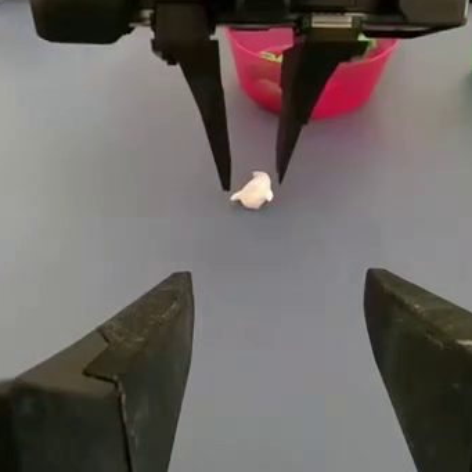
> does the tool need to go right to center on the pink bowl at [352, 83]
yes
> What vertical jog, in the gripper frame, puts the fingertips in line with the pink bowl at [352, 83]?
0.04 metres up
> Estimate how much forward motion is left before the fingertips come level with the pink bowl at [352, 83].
0.20 metres
